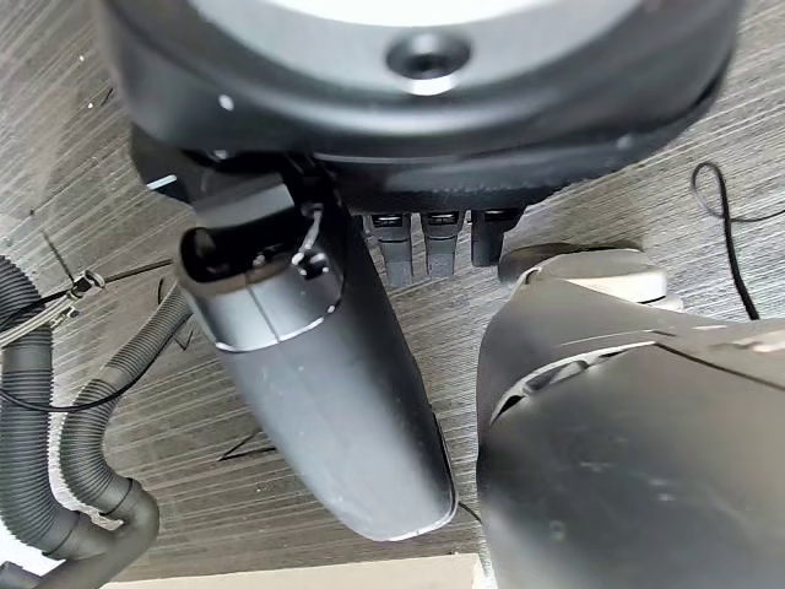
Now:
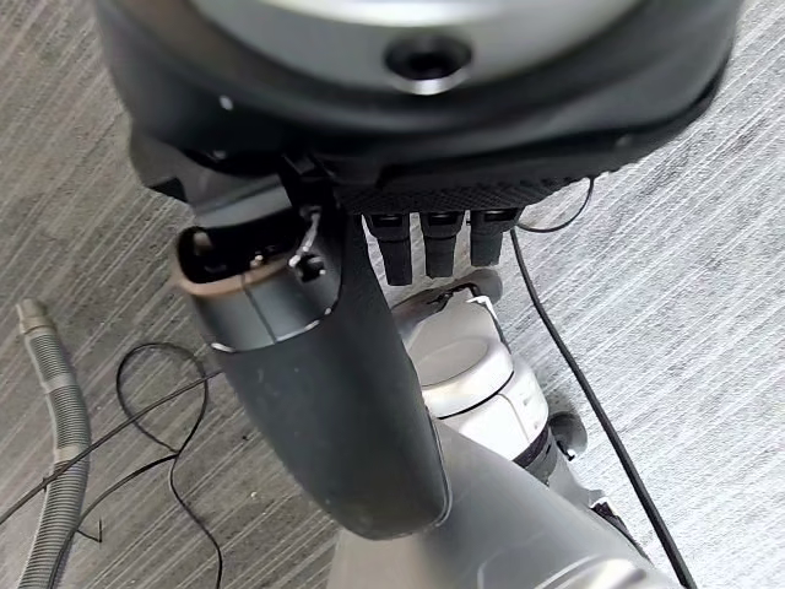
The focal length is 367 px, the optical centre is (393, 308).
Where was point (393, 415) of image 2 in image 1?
on the gripper
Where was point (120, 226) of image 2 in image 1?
hidden
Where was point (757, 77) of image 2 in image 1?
out of view
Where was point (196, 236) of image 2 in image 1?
on the gripper
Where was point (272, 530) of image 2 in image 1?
hidden
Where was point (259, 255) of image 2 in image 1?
on the gripper
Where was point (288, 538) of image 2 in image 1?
hidden
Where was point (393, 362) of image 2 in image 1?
on the gripper
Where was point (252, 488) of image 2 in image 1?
hidden
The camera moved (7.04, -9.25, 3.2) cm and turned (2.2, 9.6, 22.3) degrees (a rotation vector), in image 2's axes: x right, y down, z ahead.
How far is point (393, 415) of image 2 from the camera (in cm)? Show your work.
Same point in image 1: it moves with the camera, so can't triangulate
Depth ≈ 7.9 cm
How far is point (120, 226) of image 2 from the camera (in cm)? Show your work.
Same point in image 1: hidden, so can't triangulate
Depth ≈ 54.2 cm
